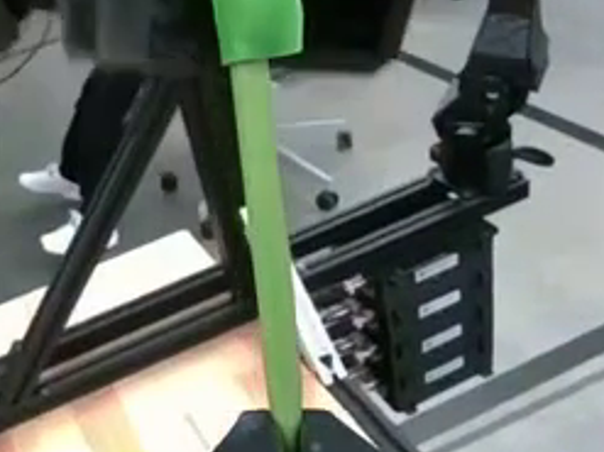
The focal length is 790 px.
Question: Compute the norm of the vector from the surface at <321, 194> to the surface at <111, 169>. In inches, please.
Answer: Around 75.3 in

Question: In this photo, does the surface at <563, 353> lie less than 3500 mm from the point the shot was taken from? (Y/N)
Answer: Y

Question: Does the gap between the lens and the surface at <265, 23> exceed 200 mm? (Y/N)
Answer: N

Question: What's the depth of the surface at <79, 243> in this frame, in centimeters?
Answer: Around 58.3 cm

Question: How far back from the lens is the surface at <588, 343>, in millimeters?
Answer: Around 1814 mm

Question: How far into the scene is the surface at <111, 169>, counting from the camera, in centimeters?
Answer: Around 57.9 cm

